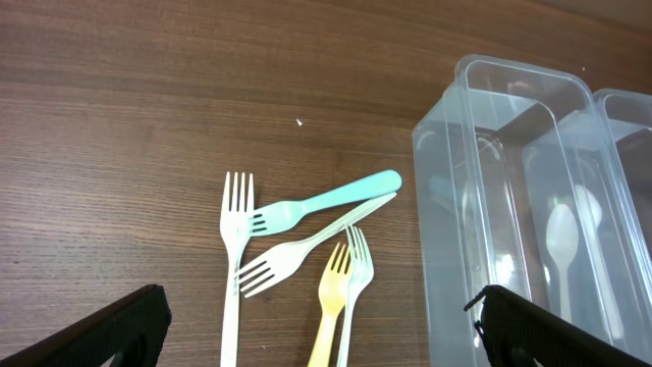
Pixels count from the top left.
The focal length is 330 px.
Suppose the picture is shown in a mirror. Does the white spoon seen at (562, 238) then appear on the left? yes
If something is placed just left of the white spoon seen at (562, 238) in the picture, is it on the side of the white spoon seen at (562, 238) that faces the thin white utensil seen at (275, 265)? yes
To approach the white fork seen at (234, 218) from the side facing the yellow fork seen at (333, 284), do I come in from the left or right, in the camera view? right
